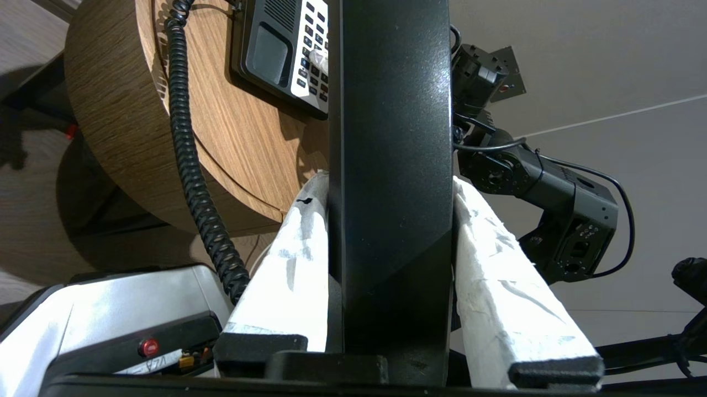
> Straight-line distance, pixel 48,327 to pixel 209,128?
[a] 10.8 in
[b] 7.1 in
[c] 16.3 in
c
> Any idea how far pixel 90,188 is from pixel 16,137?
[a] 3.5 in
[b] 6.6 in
b
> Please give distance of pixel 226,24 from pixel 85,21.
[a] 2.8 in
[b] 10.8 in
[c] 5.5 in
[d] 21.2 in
c
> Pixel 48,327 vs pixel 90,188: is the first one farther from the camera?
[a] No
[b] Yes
a
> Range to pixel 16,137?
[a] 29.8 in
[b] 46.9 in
a
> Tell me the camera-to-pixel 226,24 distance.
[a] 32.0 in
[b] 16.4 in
b
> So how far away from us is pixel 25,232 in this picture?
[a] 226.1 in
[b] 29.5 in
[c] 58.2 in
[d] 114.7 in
b
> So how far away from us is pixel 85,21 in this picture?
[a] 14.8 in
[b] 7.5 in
a
